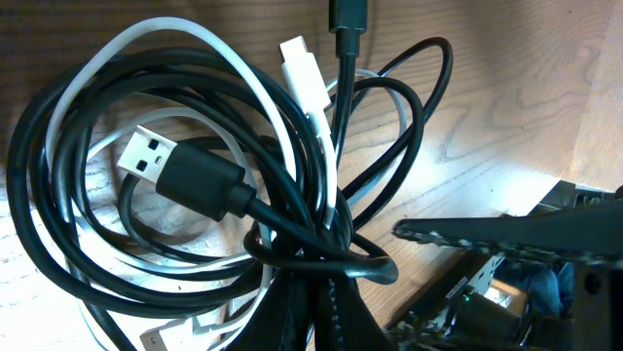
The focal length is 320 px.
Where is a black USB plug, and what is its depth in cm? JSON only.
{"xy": [196, 178], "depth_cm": 7.4}
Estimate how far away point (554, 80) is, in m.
0.475
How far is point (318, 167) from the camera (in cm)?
8.9
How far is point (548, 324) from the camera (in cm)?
30.3
